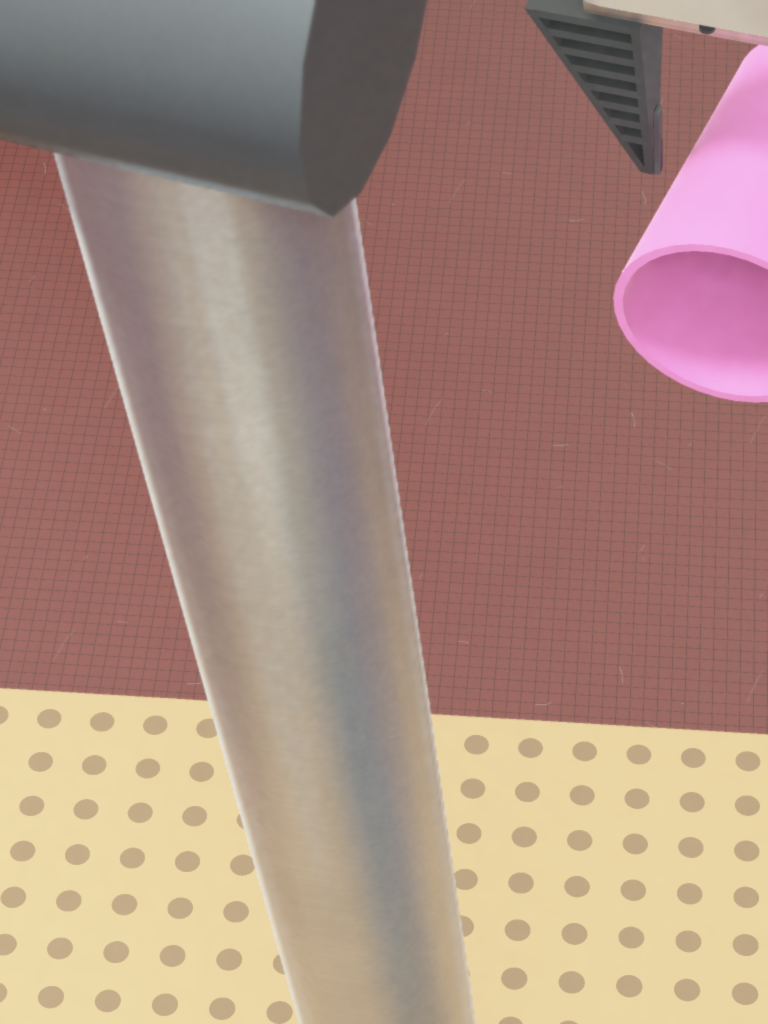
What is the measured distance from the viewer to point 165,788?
126.7 centimetres

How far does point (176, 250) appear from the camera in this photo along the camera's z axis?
16.15 inches

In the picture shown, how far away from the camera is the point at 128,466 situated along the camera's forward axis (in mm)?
2460

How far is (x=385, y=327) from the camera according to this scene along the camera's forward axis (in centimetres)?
255.8

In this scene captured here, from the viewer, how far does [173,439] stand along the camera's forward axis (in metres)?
0.456

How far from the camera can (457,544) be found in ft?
7.873

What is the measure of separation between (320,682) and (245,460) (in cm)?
7.4

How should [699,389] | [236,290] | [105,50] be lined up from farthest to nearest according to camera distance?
1. [699,389]
2. [236,290]
3. [105,50]

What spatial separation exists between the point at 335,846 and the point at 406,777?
0.070 feet

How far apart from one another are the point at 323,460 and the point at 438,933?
19.5 centimetres

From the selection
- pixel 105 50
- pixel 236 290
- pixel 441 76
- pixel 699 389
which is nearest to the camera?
pixel 105 50

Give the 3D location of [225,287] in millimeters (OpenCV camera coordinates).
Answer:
(-22, -31, 418)

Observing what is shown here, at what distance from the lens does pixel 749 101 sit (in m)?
0.971

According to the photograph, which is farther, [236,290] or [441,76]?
[441,76]

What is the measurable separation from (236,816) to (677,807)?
0.597 ft

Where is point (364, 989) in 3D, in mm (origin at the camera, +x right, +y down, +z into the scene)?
(-4, 100, 635)

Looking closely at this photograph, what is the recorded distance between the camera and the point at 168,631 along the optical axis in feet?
7.699

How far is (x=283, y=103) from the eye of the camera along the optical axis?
1.199 ft

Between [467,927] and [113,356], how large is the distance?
79.0 centimetres

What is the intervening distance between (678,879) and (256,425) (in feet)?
2.666

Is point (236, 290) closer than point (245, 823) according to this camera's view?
Yes

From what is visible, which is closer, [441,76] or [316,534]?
[316,534]

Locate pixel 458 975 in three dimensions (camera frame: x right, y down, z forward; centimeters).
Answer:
(1.6, 10.1, 66.4)
